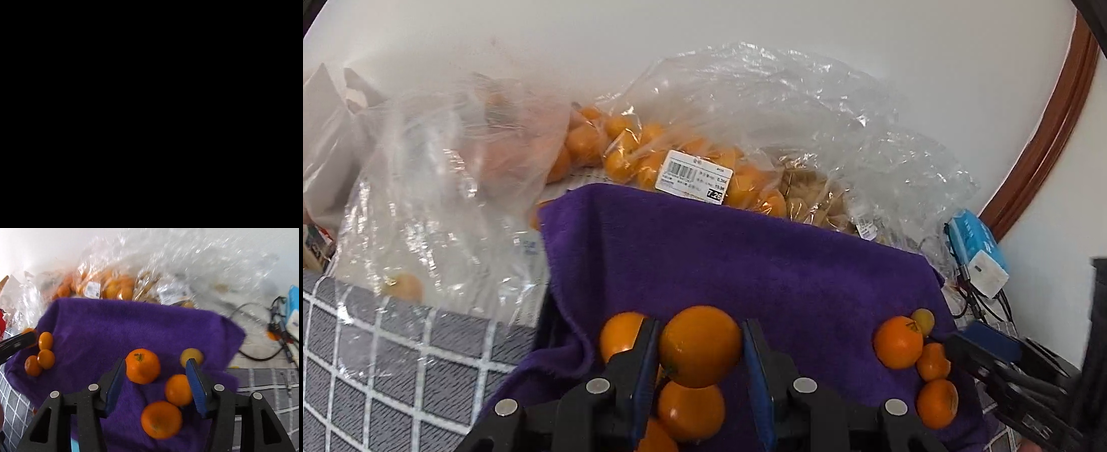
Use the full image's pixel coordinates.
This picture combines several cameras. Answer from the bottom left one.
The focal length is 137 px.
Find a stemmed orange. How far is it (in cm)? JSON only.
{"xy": [142, 365], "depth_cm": 14.3}
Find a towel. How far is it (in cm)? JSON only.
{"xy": [131, 328], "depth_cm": 21.8}
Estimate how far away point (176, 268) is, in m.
0.237
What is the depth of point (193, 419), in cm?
12.1
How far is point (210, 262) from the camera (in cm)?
21.4
